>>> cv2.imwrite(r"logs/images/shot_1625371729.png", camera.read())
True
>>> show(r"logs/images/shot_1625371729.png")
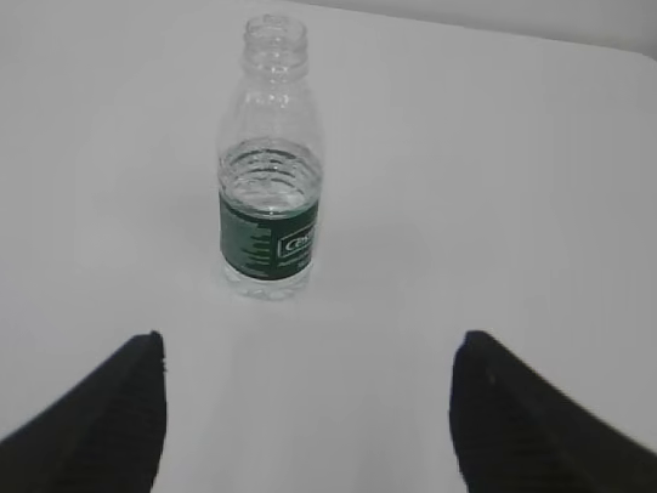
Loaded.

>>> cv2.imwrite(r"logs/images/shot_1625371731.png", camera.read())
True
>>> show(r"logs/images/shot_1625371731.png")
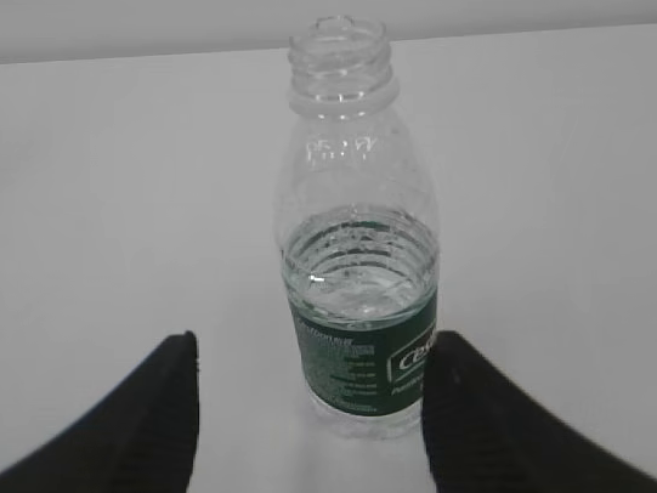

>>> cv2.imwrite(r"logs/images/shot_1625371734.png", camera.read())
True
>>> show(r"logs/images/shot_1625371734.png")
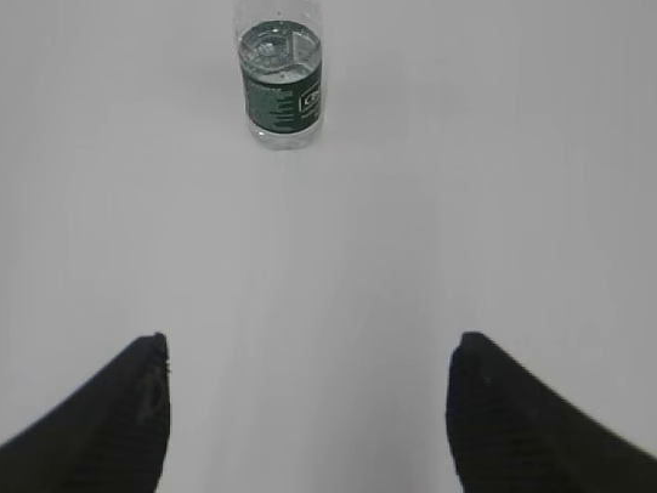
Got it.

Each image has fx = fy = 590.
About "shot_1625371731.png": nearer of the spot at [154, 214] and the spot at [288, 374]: the spot at [288, 374]
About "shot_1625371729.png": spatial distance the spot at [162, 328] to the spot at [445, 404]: 6.7 inches
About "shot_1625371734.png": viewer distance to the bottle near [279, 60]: 15.1 inches
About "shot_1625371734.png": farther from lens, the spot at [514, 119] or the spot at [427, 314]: the spot at [514, 119]
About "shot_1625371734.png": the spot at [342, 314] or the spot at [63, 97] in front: the spot at [342, 314]
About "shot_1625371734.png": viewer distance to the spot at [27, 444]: 3.0 inches
